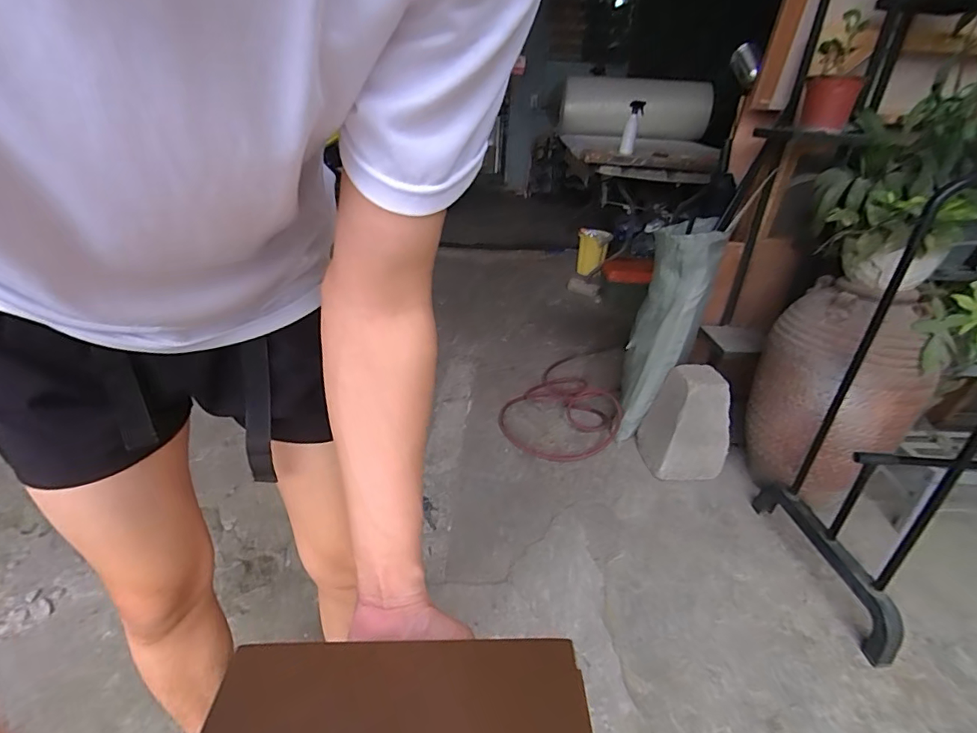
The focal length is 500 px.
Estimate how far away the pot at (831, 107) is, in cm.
126.2
